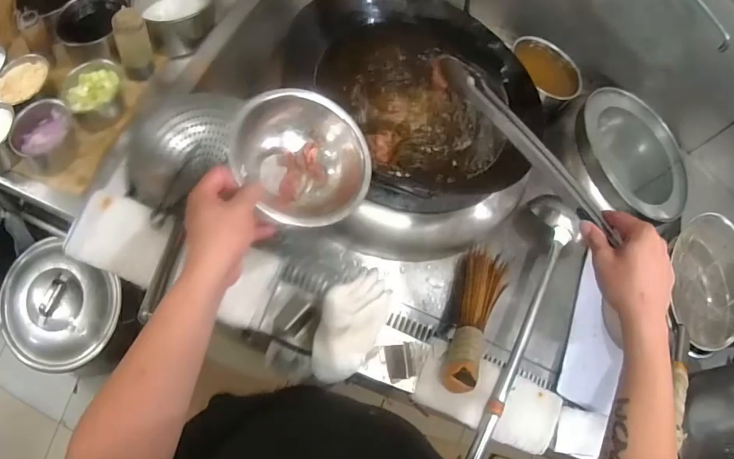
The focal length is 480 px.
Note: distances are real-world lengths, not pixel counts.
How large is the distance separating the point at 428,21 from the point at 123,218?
24.51 inches

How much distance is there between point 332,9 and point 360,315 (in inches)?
20.62

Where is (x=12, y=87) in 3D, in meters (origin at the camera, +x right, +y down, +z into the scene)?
(-0.636, -0.292, 0.684)

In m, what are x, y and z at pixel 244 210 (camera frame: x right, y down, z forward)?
(-0.120, -0.020, 0.466)

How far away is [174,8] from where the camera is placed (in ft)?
2.834

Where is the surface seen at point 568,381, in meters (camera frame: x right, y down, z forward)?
(0.394, 0.275, 0.834)

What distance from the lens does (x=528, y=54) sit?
3.161 ft

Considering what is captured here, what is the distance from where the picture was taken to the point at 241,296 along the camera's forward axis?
0.670 m

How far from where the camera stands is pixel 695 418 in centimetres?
81.3

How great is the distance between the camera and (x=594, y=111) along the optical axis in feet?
2.960

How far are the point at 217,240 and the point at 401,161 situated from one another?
0.358 meters

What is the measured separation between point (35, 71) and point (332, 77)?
21.69 inches

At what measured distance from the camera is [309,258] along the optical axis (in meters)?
0.810

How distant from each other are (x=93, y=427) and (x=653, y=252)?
21.33 inches

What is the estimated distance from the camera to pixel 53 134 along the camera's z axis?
70.0 cm

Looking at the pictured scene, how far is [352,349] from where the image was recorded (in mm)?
656

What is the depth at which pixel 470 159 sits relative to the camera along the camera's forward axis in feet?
2.504

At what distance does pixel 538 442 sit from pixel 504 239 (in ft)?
1.219
